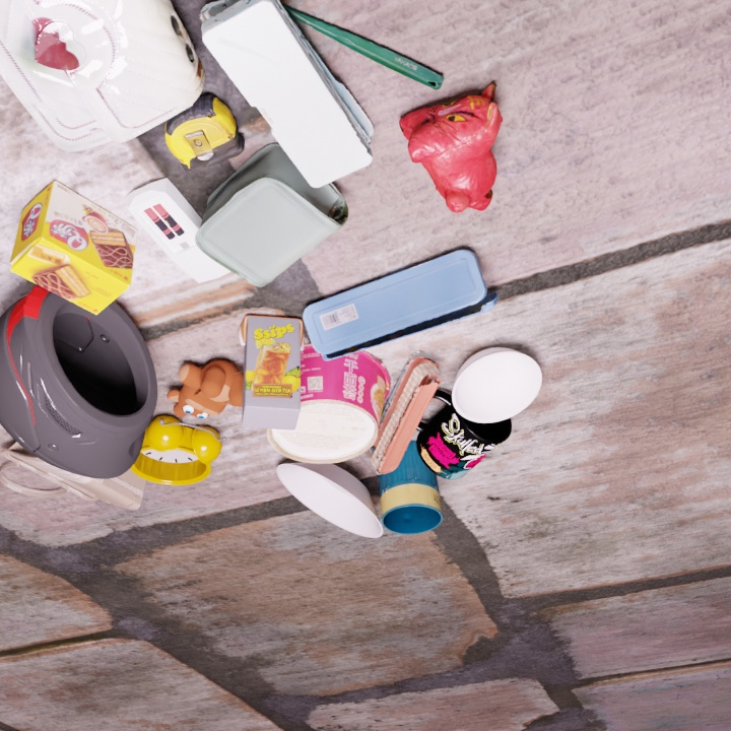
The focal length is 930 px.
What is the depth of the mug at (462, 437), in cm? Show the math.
Opposite edges: (435, 396), (511, 431)
True span: about 10.8 cm
Span in the image = sqrt((511 - 435)^2 + (431 - 396)^2) = 84 px
Depth = focal length * true span / span in the image = 930 * 10.8 / 84 = 119.6 cm
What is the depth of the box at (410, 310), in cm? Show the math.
Opposite edges: (308, 338), (482, 274)
True span: about 20.7 cm
Span in the image = sqrt((482 - 308)^2 + (338 - 274)^2) = 185 px
Depth = focal length * true span / span in the image = 930 * 20.7 / 185 = 104.1 cm
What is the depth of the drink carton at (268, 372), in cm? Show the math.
Opposite edges: (271, 316), (271, 429)
True span: about 12.9 cm
Span in the image = 429 - 316 = 113 px
Depth = focal length * true span / span in the image = 930 * 12.9 / 113 = 106.2 cm
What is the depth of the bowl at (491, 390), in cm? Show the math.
Opposite edges: (452, 385), (542, 385)
True span: about 10.9 cm
Span in the image = 542 - 452 = 90 px
Depth = focal length * true span / span in the image = 930 * 10.9 / 90 = 112.6 cm
